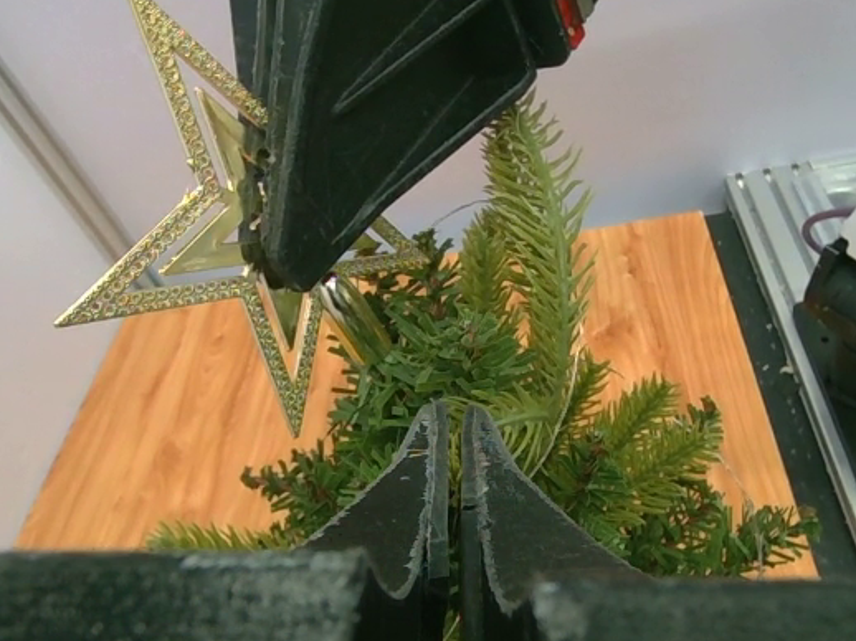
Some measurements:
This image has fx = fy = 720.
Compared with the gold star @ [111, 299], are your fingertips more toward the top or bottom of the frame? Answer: Bottom
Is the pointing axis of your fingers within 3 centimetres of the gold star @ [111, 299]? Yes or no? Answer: No
